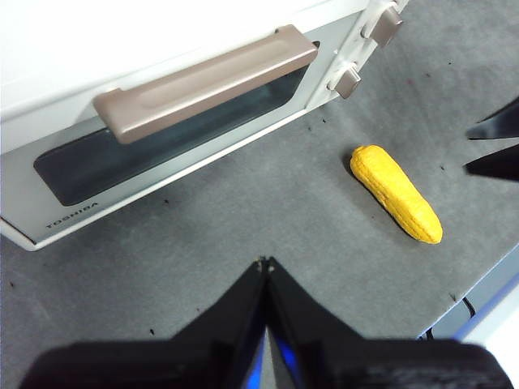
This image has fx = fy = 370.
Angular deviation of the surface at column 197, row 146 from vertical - 3 deg
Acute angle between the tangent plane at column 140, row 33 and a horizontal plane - 2 deg
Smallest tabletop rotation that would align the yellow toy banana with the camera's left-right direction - 51 deg
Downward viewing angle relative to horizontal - 64 deg
